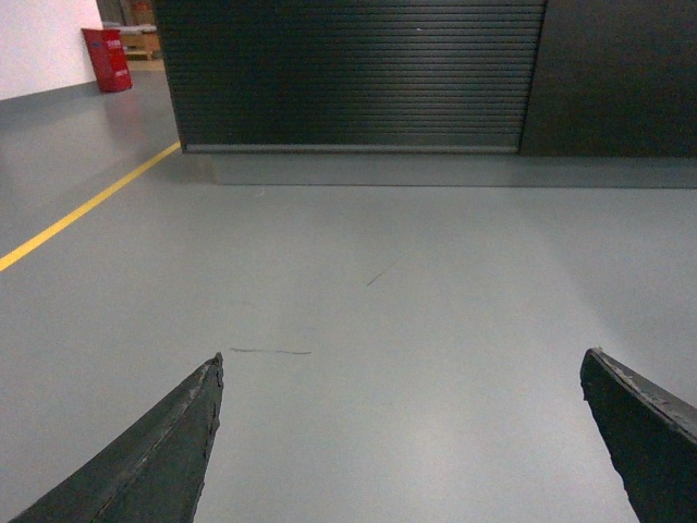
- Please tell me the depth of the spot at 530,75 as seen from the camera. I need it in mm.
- 1499 millimetres
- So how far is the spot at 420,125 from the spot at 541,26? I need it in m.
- 0.490 metres
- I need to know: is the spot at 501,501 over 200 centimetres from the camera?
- no
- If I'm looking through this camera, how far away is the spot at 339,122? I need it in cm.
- 159.0 centimetres
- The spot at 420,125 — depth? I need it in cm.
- 158.7 centimetres
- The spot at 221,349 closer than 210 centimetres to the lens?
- yes
